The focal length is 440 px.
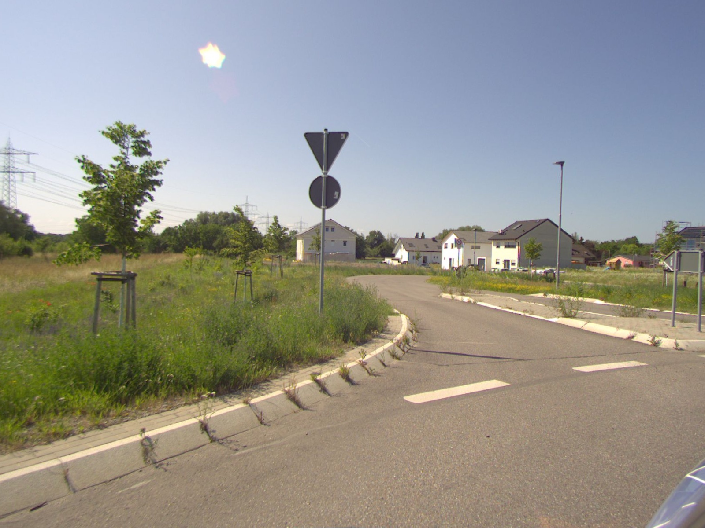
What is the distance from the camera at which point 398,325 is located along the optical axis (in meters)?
8.78

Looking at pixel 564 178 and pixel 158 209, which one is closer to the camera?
pixel 158 209

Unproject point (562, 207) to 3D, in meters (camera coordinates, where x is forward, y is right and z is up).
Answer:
(22.61, 10.86, 2.84)

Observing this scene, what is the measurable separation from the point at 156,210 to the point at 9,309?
8088mm

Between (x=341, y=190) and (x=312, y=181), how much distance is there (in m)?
0.57

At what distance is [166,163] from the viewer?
25.9 ft

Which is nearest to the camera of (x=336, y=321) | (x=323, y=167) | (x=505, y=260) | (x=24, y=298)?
(x=336, y=321)

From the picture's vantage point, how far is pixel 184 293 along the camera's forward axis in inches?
850

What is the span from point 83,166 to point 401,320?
6.62m

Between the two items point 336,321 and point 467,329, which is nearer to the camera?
point 336,321

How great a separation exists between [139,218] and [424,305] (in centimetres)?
903

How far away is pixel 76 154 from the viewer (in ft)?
24.5

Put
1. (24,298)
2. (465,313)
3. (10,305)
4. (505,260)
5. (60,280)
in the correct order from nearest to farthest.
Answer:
(465,313) → (10,305) → (24,298) → (60,280) → (505,260)

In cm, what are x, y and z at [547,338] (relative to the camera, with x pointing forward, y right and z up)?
(858, 381, -140)

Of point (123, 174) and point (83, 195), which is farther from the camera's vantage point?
point (83, 195)

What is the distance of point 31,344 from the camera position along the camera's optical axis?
9266 millimetres

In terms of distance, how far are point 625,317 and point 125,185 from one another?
38.7ft

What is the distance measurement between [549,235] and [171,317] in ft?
224

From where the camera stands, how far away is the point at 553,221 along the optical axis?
7129 cm

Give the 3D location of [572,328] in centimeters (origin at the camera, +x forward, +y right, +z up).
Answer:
(1016, 508, -143)

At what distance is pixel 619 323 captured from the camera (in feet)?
32.9

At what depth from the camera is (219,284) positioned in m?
27.5

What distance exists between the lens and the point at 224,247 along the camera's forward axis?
18.7 meters
